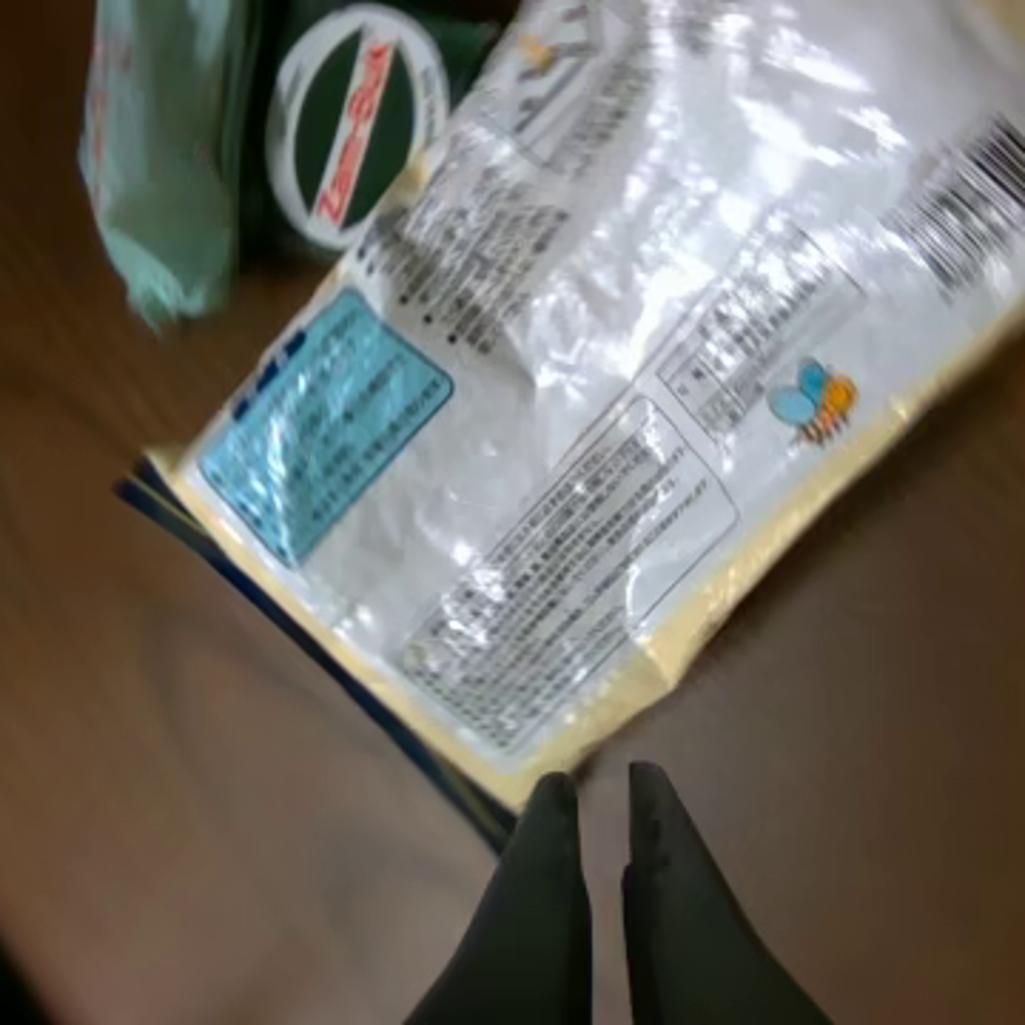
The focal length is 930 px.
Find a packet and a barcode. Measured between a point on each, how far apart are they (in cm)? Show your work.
Packet: pixel (747, 203), depth ≈ 16.3 cm
Barcode: pixel (995, 186), depth ≈ 15.1 cm
Offset in the image plane ≈ 3.9 cm
Depth offset = 16.3 - 15.1 = 1.2 cm
Total distance = sqrt(offset in the image plane^2 + depth offset^2) = sqrt(3.9^2 + 1.2^2) = 4.1 cm
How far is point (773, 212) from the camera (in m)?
0.162
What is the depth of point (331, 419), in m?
0.193
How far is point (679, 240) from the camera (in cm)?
16.9
